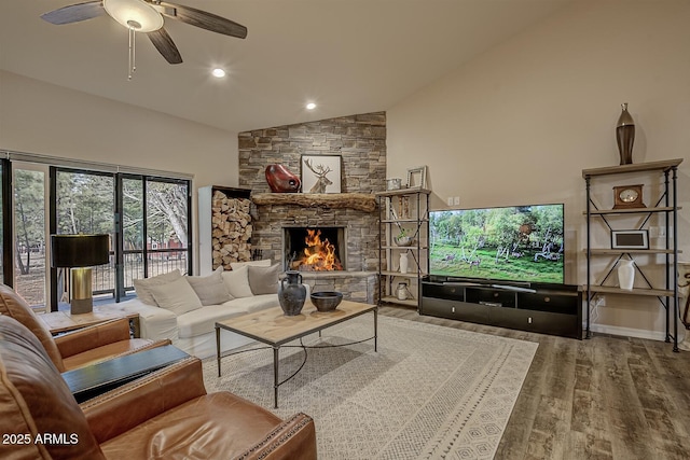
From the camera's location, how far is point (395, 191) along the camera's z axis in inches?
193

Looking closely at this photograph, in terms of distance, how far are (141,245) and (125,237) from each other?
0.73ft

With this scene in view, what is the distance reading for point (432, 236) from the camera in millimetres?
4609

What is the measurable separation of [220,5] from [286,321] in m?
2.75

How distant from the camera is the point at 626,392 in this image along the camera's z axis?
2.35 m

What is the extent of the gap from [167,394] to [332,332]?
7.86ft

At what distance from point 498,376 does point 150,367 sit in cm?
248

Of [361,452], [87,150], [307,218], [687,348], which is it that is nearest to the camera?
[361,452]

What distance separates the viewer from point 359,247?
17.6 feet

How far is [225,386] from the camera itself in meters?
2.46

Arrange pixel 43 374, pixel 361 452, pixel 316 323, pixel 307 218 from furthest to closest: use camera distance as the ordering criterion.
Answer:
pixel 307 218 > pixel 316 323 > pixel 361 452 > pixel 43 374

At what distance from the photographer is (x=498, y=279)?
404 cm

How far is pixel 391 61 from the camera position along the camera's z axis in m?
4.11

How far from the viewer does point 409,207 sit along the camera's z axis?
202 inches

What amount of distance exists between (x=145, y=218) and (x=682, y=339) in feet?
21.0

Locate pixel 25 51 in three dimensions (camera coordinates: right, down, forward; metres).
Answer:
(-2.96, -1.66, 3.00)

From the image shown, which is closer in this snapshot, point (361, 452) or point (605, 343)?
point (361, 452)

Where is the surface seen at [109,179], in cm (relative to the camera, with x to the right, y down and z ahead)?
(-302, -65, 415)

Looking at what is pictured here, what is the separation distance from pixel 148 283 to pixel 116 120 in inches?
95.6

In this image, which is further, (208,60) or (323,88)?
(323,88)

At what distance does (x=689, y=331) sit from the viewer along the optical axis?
3166 mm

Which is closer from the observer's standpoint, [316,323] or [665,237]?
[316,323]

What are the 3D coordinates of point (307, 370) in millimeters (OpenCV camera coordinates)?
(-315, 1186, 2738)
